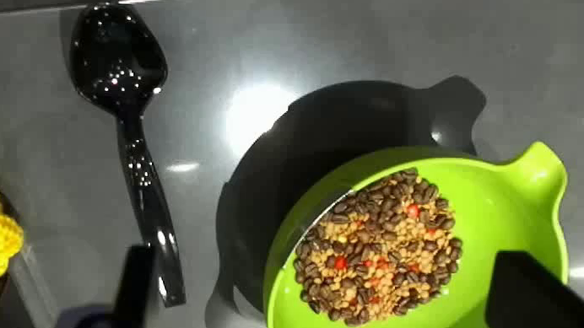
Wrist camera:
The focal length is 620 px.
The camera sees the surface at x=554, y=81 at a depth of 46 cm.
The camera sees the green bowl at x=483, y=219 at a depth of 45 cm.
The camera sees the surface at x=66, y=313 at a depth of 43 cm.
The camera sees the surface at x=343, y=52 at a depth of 42 cm.
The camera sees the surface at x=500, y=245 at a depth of 45 cm.
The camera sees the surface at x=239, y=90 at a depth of 41 cm.
